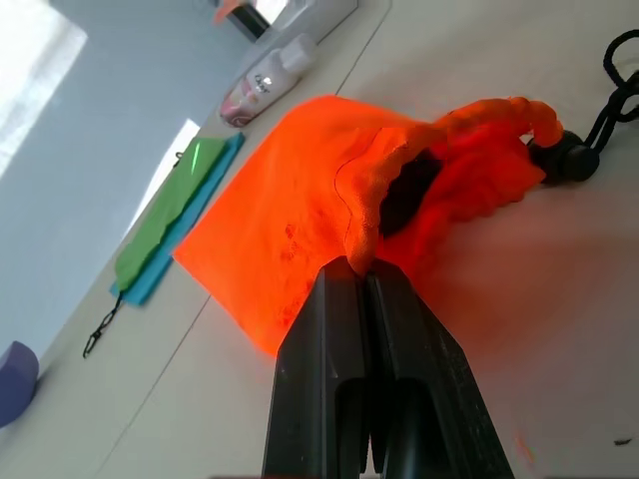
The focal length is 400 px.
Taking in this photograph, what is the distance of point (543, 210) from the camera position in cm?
12.3

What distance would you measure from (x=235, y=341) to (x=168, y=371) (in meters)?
0.070

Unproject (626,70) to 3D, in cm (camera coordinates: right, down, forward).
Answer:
(10.1, -5.7, 12.7)

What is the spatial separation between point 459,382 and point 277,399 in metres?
0.029

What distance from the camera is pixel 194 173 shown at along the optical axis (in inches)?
18.29

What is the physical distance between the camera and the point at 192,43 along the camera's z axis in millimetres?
822

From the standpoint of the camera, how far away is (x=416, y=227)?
0.459 feet

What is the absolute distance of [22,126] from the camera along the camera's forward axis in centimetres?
69.1

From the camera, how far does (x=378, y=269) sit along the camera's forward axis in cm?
8.6

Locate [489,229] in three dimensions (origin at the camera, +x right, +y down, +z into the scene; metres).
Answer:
(0.058, -0.005, 0.134)

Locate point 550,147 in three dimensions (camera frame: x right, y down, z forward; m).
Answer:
(0.071, -0.029, 0.118)

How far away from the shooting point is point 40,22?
696mm

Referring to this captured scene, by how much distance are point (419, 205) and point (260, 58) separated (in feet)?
1.202

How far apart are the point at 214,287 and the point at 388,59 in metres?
0.191

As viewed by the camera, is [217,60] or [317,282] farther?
[217,60]

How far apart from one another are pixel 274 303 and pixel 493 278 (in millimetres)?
87

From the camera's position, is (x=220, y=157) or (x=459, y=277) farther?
(x=220, y=157)

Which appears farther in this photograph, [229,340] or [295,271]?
[229,340]

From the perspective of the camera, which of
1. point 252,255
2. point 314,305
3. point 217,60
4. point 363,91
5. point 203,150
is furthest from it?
point 217,60

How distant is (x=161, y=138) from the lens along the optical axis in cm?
80.4

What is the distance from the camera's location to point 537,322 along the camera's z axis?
4.13 inches

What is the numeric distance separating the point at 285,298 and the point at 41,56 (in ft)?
2.652

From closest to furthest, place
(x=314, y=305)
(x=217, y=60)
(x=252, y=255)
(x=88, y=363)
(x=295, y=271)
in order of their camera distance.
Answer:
(x=314, y=305)
(x=295, y=271)
(x=252, y=255)
(x=88, y=363)
(x=217, y=60)
